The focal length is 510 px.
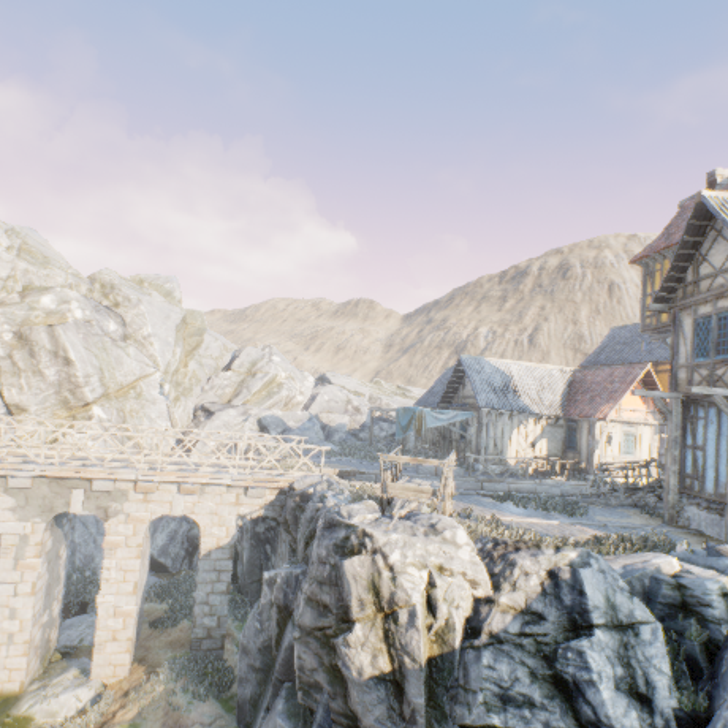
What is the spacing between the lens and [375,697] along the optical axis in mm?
9292

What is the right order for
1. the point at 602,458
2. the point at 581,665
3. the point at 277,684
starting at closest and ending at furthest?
1. the point at 581,665
2. the point at 277,684
3. the point at 602,458

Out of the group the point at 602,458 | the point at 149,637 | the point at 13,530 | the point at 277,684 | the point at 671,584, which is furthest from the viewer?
the point at 602,458

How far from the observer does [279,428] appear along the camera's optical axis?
1375 inches

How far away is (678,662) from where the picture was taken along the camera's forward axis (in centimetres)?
862

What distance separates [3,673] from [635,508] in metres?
21.8

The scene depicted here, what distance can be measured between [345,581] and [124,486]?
964 cm

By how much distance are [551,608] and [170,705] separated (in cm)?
1175

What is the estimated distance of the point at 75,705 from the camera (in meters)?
14.6

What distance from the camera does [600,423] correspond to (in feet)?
89.3

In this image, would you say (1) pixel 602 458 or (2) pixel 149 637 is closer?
(2) pixel 149 637

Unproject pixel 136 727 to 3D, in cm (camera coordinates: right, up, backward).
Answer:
(-633, -1012, -1347)

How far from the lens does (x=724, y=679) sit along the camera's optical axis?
7.62 metres

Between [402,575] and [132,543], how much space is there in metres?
10.8

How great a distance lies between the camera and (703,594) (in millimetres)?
8859

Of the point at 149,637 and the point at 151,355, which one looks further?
the point at 151,355

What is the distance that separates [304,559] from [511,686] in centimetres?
674

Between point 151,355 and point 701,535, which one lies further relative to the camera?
point 151,355

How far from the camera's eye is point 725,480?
1469 cm

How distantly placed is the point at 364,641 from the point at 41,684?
12.6 meters

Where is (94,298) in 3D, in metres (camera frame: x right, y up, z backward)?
(-19.93, 4.74, -36.39)

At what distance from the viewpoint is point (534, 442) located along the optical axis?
94.0 feet

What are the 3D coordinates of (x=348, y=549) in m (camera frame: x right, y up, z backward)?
(-0.35, -4.00, -10.70)
